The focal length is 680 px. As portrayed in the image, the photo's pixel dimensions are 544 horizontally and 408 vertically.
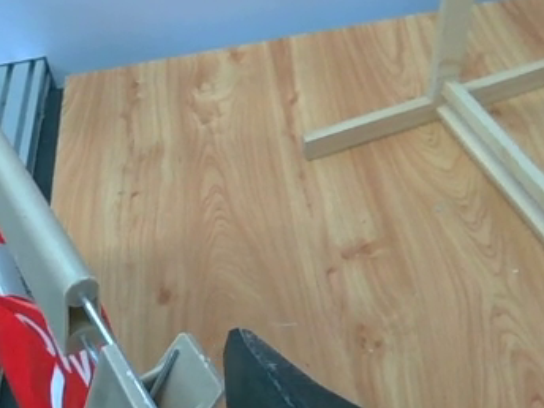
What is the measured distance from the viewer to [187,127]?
0.727m

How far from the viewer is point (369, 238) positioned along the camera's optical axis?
24.17 inches

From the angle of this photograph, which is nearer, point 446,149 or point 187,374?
point 187,374

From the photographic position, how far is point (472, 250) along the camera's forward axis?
59.8 cm

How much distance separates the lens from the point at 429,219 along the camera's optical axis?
24.53 inches

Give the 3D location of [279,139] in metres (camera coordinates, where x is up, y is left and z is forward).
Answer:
(0.063, -0.003, 0.704)

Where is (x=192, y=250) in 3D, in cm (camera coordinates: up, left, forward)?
(-4.2, 7.3, 61.3)

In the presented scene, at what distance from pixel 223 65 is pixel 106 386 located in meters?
0.676

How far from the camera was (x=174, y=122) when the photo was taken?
734 millimetres

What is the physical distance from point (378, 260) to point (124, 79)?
0.377 m

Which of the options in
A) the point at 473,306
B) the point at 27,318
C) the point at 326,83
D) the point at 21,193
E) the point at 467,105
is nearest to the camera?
the point at 21,193

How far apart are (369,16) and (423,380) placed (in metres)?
0.479

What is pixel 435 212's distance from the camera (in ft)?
2.060

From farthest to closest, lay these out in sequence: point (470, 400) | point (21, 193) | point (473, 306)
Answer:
point (473, 306) → point (470, 400) → point (21, 193)

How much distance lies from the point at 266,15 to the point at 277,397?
0.771m

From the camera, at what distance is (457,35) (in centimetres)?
64.1

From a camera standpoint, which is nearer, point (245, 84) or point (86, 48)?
point (245, 84)

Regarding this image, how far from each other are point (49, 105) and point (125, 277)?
0.982 ft

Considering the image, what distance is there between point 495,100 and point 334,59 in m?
0.169

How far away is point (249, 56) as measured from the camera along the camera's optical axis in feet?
2.629

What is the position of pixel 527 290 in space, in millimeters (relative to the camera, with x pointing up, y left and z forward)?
(-68, -190, 570)

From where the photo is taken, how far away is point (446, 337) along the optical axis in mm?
544

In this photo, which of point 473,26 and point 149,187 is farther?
point 473,26
